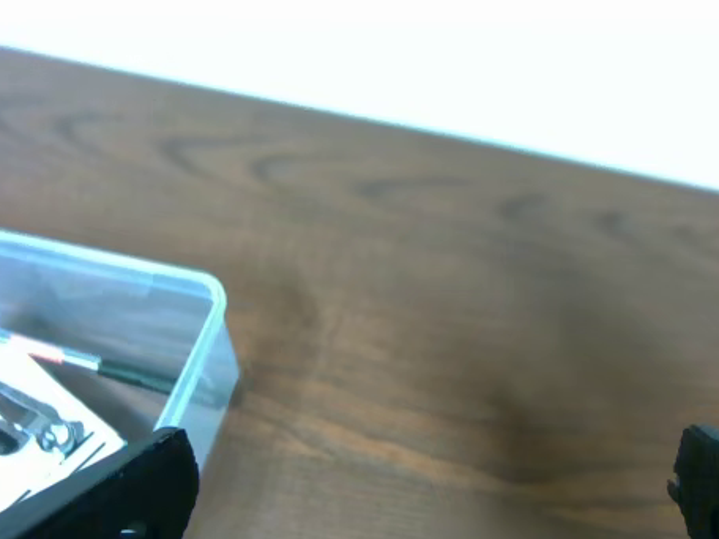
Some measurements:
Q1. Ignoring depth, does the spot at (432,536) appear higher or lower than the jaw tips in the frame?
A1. The spot at (432,536) is lower in the frame.

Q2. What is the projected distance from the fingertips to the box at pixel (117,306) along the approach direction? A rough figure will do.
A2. Close to 22cm.

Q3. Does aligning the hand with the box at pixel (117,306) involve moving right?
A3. no

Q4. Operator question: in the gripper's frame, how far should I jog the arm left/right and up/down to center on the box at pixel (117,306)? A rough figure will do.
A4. Go 20cm to the left and 8cm down.

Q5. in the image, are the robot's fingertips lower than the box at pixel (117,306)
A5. Yes.

